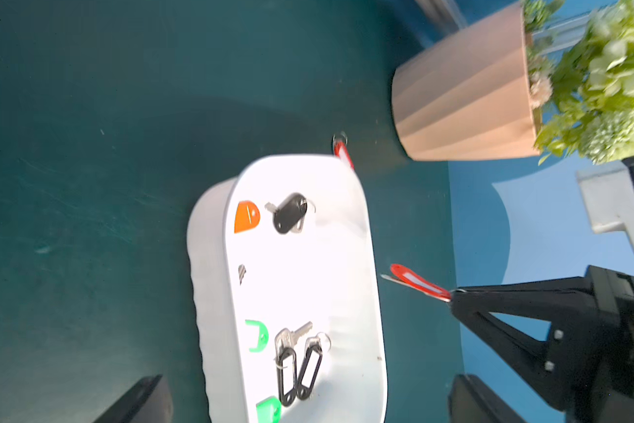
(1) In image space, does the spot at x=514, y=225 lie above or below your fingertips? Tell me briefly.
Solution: In the image, the spot at x=514, y=225 is above the fingertips.
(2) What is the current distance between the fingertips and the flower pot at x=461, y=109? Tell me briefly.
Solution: Looks like 0.409m.
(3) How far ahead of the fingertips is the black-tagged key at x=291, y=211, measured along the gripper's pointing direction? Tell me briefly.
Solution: About 0.196m, forward only.
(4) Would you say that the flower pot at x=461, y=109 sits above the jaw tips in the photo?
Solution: Yes.
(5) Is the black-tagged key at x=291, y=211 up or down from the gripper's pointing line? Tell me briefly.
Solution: Shift down.
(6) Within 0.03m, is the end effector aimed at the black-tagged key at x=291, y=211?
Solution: No
